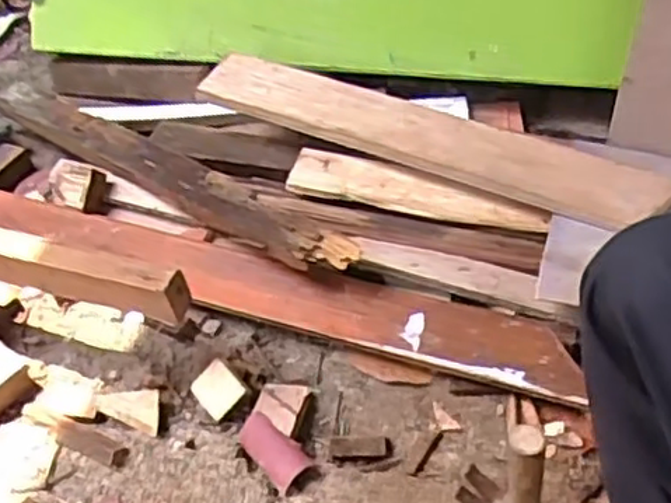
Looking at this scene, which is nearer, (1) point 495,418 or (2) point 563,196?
(1) point 495,418

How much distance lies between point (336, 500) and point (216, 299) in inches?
11.44

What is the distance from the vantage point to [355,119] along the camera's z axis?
1084 mm

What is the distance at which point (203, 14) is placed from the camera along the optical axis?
1.246 metres

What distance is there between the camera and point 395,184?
1.058m

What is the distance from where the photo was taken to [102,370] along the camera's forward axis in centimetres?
101.4

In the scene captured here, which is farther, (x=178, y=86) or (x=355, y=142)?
(x=178, y=86)

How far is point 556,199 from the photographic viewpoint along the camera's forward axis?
1.005 metres

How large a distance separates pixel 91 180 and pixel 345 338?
0.425 metres

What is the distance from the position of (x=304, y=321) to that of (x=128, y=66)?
573 mm

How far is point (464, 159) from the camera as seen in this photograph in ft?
3.420

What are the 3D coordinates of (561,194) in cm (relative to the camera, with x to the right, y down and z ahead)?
(27.2, -6.9, 100.6)

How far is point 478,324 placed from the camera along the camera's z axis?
0.944m

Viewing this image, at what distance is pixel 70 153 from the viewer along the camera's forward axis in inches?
47.53

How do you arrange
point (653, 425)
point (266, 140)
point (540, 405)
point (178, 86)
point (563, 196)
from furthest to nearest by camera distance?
point (178, 86) → point (266, 140) → point (563, 196) → point (540, 405) → point (653, 425)

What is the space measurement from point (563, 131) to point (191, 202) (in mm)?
539

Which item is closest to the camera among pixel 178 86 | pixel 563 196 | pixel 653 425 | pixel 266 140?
pixel 653 425

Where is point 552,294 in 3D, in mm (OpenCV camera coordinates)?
(239, 48, 917)

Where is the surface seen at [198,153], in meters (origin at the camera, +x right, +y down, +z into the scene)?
(-0.188, -0.134, 1.147)

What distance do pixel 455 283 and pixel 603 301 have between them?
21.69 inches

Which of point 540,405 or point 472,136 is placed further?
point 472,136

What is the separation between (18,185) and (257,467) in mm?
576

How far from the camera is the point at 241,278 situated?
1027 mm
